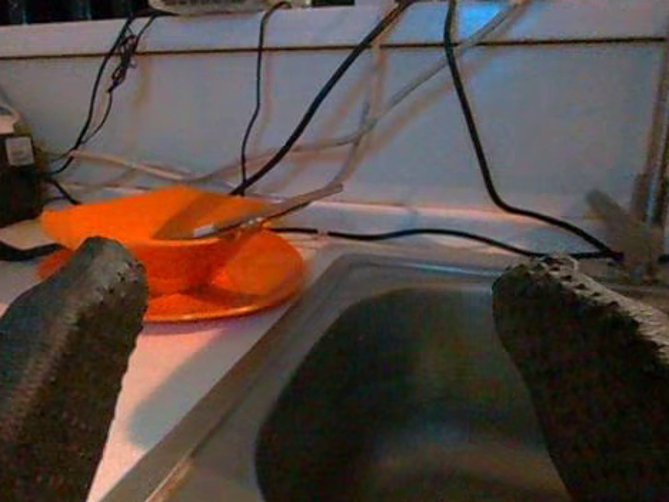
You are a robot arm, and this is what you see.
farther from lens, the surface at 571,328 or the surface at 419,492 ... surface at 419,492
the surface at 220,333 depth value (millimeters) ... 403
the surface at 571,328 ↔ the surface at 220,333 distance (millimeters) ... 341
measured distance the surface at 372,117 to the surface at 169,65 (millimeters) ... 238
